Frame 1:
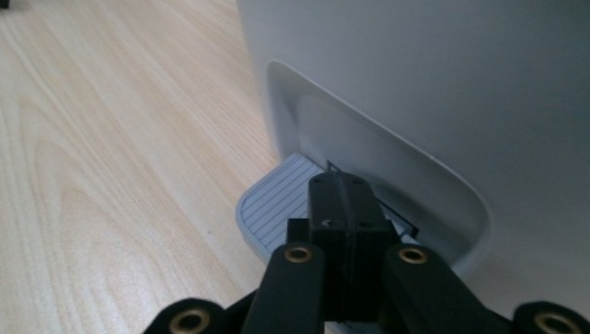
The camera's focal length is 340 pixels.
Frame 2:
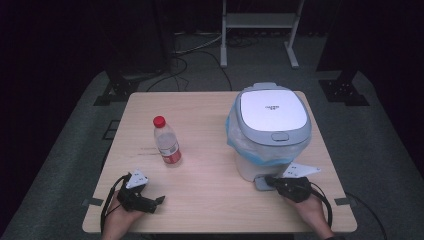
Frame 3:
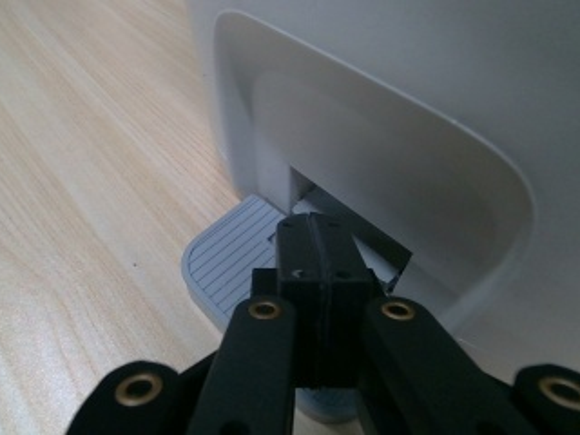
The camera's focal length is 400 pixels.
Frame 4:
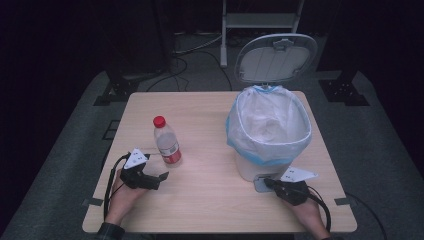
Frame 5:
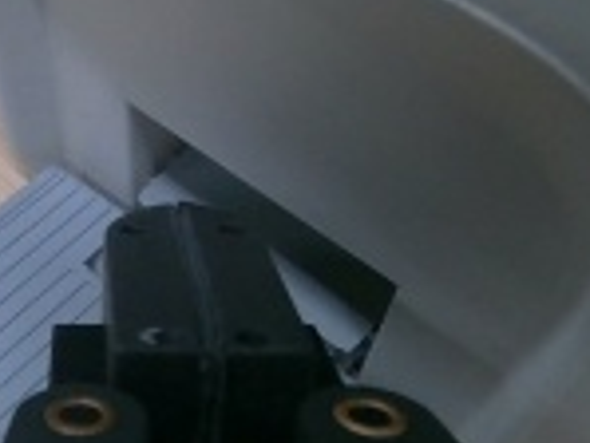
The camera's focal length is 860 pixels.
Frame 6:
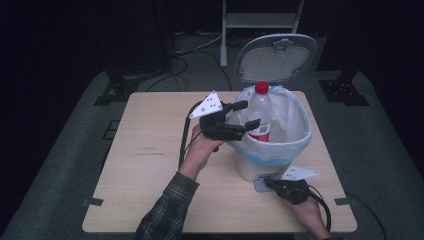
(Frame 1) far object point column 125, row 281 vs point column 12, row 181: point column 12, row 181
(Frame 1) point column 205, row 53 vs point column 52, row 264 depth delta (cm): 8
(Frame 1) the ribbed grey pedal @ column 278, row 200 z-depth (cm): 10
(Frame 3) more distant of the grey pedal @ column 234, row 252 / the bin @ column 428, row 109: grey pedal
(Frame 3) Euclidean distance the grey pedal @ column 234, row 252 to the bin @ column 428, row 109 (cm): 8
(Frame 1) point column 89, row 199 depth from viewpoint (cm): 16
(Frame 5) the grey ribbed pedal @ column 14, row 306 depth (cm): 10
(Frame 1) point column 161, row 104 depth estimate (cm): 20
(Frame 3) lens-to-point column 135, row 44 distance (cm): 20
